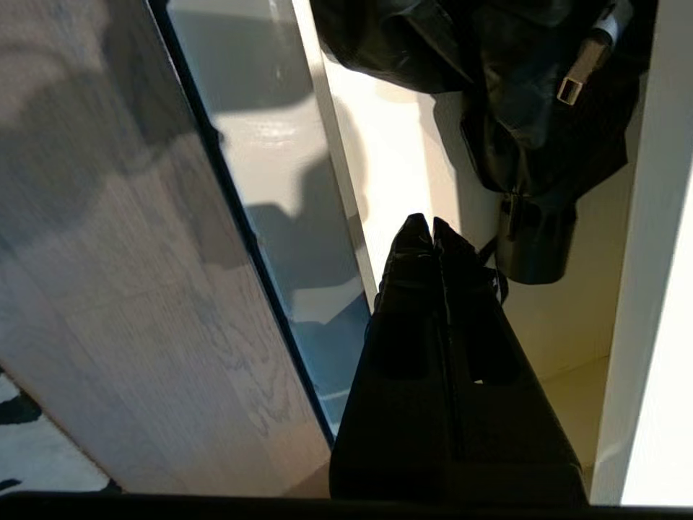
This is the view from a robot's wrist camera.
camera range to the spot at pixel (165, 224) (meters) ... 0.527
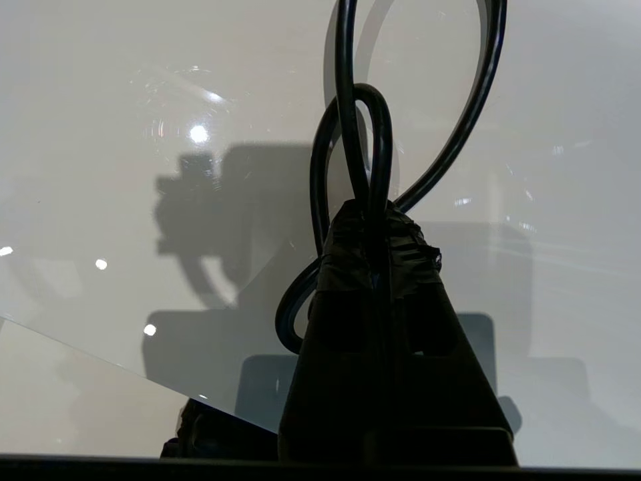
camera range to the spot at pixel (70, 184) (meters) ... 0.132
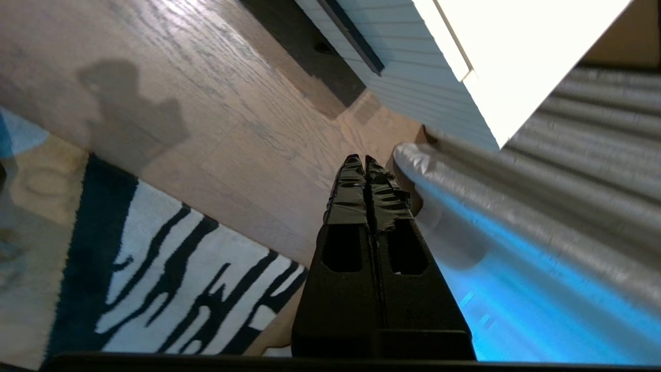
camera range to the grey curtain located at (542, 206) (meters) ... 0.619
